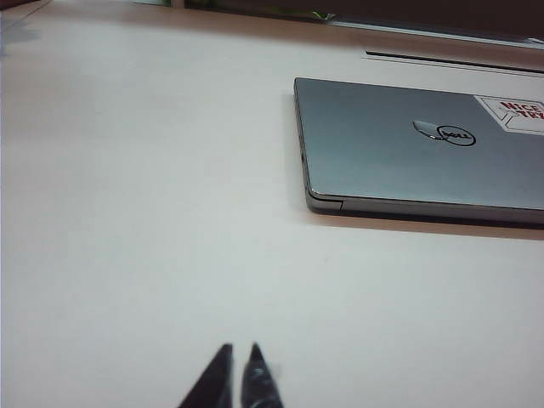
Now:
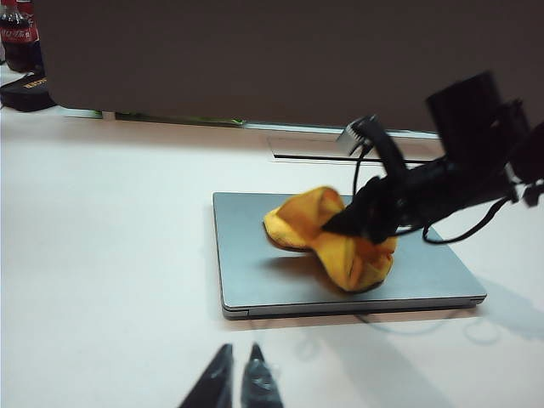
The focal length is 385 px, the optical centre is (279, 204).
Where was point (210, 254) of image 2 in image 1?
[290, 143]
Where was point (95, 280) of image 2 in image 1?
[155, 154]
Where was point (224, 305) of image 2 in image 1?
[312, 192]
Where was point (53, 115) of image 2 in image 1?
[119, 1]
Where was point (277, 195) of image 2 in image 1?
[373, 87]
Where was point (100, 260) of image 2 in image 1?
[162, 136]
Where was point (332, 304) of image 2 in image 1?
[454, 207]
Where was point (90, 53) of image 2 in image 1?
out of view
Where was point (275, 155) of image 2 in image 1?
[367, 52]
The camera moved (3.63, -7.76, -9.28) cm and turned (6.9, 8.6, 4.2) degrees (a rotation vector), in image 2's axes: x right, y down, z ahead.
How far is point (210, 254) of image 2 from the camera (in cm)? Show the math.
Same point in image 1: (290, 143)
Lens distortion: small
Corrected for the turn = (290, 143) rotated by (-6.9, -8.6, -4.2) degrees = (229, 191)
Disparity in y = 191 − 254 = -63 px
Pixels from centre = 191 − 204 = -13 px
Depth = (focal length × move down − pixels from centre × move ahead) / disparity = (385 × (-7.76) − (-13) × (-9.28)) / (-63) = (-2987.6 − 120.64) / (-63) = -3108.24 / (-63) = 49.3 cm
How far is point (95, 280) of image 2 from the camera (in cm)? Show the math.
Same point in image 1: (155, 154)
Lens distortion: small
Corrected for the turn = (155, 154) rotated by (-6.9, -8.6, -4.2) degrees = (87, 211)
Disparity in y = 211 − 280 = -69 px
Pixels from centre = 211 − 204 = 7 px
Depth = (focal length × move down − pixels from centre × move ahead) / disparity = (385 × (-7.76) − 7 × (-9.28)) / (-69) = (-2987.6 − (-64.96)) / (-69) = -2922.64 / (-69) = 42.4 cm
